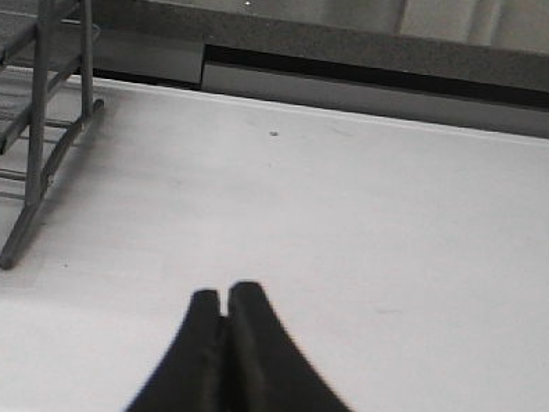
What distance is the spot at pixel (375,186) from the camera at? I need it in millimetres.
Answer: 611 millimetres
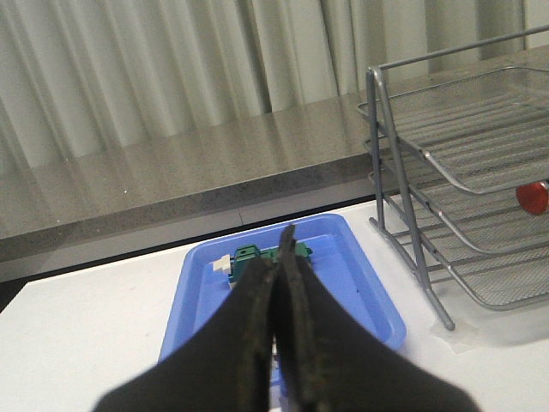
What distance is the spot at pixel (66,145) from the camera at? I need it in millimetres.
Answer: 1235 millimetres
